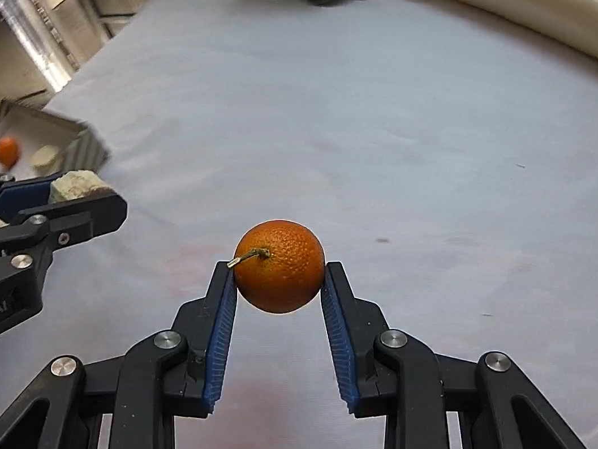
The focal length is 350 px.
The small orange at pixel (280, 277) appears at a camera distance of four inches.
